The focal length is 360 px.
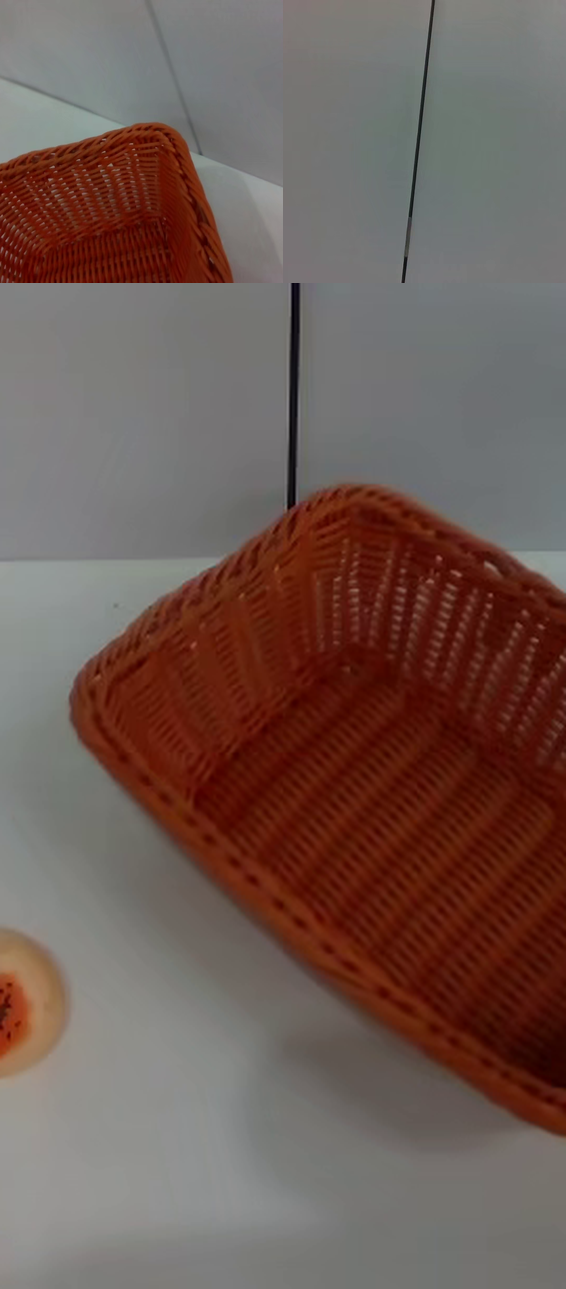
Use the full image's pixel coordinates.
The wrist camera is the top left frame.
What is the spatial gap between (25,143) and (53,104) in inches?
3.11

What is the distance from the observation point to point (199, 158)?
14.99 inches

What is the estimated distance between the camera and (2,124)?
54.7cm

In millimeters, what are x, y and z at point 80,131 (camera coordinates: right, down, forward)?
(-80, -13, 471)

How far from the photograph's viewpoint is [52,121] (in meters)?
0.510

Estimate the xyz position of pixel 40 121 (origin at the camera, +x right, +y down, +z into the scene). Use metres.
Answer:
(-0.147, -0.029, 0.519)

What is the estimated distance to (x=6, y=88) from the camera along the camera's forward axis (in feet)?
2.070

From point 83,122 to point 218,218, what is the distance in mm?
237

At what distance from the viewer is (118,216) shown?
0.351 metres

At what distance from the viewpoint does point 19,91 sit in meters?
0.605

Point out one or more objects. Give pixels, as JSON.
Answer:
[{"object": "basket", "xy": [95, 201]}]

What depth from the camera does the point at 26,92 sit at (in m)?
0.596

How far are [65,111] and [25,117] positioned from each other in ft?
0.234

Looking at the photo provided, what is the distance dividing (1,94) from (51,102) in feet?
0.425

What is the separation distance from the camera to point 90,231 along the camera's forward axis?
35.4cm
